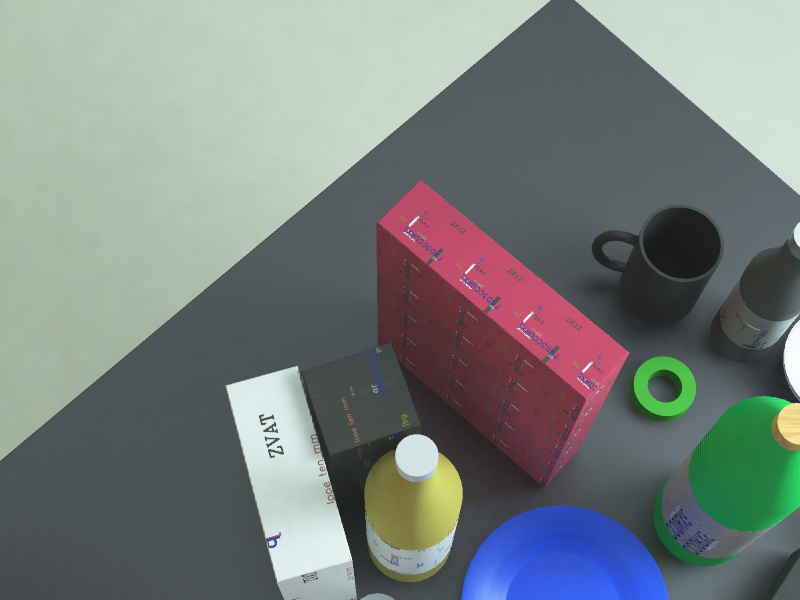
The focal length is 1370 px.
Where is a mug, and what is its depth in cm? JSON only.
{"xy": [674, 253], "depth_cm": 131.7}
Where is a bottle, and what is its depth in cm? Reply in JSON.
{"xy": [733, 483], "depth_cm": 100.5}
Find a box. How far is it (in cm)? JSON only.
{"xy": [359, 417], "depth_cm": 104.9}
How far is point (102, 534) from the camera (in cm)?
122.7
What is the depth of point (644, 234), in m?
1.255
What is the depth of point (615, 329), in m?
1.302
